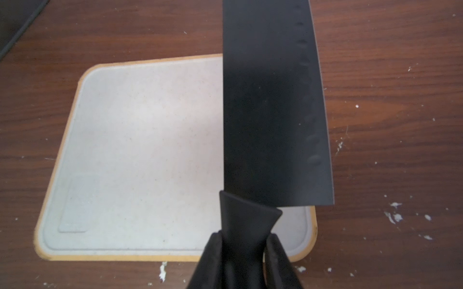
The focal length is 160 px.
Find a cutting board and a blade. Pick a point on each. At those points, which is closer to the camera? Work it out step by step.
Cutting board: pixel (131, 206), depth ≈ 15.9 cm
Blade: pixel (275, 128), depth ≈ 10.0 cm
Comparison: 10.0 < 15.9
Closer to the camera: blade
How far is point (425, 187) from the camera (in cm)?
14.5
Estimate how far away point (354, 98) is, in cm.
17.5
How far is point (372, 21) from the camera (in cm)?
20.4
